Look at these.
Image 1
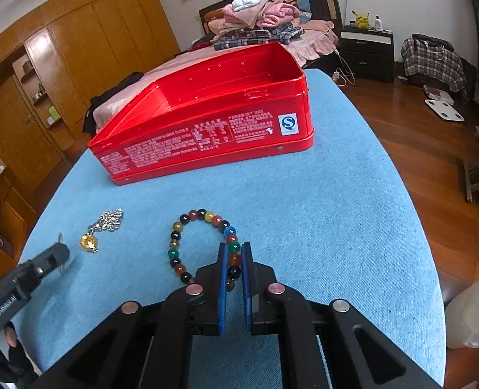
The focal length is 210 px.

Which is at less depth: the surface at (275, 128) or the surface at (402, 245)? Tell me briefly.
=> the surface at (402, 245)
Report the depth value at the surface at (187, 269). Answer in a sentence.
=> It's about 0.134 m away.
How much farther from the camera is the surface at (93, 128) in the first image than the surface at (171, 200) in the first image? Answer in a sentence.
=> That's about 1.297 m.
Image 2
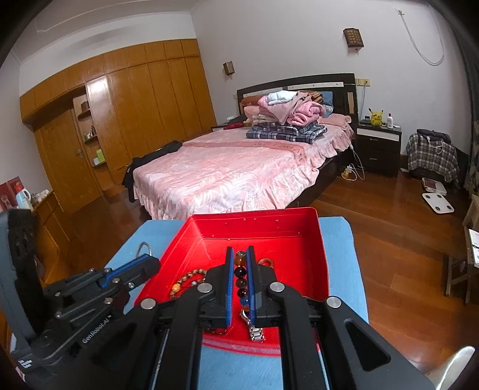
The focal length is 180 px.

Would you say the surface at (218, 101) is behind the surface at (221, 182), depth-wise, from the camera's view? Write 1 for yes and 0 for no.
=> 1
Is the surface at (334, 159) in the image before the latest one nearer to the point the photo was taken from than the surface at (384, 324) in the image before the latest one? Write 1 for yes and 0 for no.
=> 0
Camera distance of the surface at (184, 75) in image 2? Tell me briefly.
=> Close to 2.760 m.
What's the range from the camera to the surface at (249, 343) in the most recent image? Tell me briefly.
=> About 0.143 m from the camera.
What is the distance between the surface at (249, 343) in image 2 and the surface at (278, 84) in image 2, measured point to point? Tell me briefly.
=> Roughly 2.730 m in a straight line.
